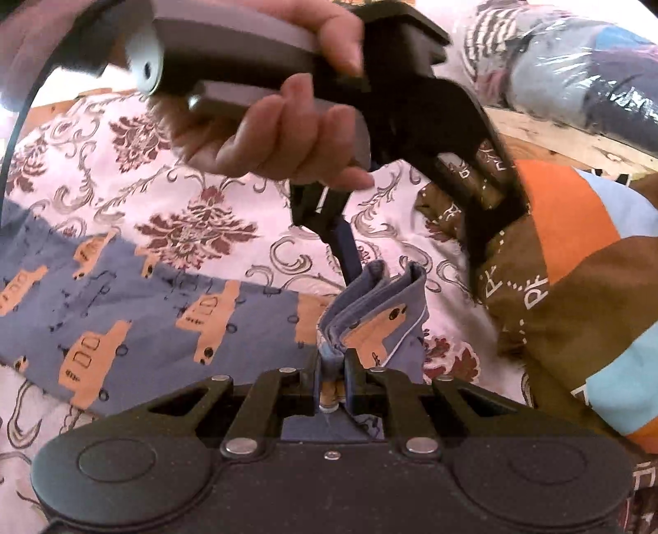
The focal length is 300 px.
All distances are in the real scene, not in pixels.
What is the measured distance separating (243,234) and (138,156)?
302mm

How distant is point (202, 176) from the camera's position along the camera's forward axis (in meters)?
0.414

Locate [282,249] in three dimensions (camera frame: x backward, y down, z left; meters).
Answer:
(-0.338, -0.037, 0.056)

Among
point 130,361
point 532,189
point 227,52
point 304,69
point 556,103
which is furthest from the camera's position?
point 556,103

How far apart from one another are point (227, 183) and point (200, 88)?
0.376 metres

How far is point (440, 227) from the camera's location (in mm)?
405

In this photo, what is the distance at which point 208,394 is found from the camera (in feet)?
0.246

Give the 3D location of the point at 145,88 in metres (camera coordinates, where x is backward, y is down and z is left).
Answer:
(-0.070, -0.062, 0.060)

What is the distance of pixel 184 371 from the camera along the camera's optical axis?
7.21 inches

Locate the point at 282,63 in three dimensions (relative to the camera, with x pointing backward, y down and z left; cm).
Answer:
(-8.9, -7.9, 1.8)

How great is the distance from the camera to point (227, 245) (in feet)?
1.085

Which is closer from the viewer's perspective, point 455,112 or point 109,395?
point 455,112

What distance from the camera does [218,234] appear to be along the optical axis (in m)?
0.349

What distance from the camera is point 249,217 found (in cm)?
40.5

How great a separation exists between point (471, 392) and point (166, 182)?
1.550ft

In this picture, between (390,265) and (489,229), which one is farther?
(390,265)

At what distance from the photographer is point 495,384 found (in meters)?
0.211

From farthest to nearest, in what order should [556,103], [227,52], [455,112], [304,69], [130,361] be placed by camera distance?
[556,103], [130,361], [455,112], [304,69], [227,52]

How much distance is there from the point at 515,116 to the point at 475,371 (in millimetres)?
632

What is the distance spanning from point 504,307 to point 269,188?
35.5cm

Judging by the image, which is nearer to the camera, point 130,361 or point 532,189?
point 130,361

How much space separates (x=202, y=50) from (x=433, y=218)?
0.401 meters

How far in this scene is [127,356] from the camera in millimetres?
177
